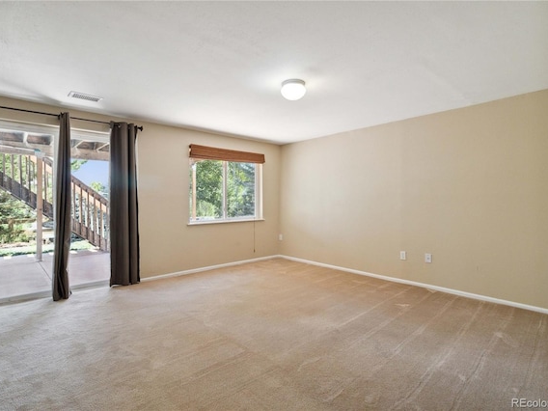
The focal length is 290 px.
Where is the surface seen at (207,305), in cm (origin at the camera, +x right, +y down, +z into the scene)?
(-77, 116, 331)

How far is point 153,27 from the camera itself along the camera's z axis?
197 cm

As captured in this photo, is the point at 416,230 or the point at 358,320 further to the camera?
the point at 416,230

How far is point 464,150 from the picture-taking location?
372cm

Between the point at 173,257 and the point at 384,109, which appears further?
the point at 173,257

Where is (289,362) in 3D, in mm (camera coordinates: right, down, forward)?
(117, 1177, 2165)

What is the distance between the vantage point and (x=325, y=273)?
481 cm

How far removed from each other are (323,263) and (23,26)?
16.0 ft

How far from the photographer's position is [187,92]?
3.15m

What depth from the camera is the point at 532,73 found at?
9.16 ft

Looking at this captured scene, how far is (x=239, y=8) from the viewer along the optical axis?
1.78m

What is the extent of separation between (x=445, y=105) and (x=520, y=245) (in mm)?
1847

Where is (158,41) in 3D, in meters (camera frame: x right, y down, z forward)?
(-0.87, -1.23, 2.13)

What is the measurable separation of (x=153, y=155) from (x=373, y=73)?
10.8 feet

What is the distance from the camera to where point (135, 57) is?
93.4 inches

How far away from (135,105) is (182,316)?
2626 millimetres

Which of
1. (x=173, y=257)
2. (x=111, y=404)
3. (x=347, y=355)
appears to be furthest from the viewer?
(x=173, y=257)

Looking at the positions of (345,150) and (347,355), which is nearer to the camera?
(347,355)

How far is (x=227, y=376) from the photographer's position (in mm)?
1979

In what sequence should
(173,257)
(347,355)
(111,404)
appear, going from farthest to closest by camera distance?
(173,257) > (347,355) > (111,404)

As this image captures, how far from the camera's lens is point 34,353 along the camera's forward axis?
88.1 inches

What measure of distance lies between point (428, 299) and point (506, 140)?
81.6 inches

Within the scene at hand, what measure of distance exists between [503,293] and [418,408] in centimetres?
253
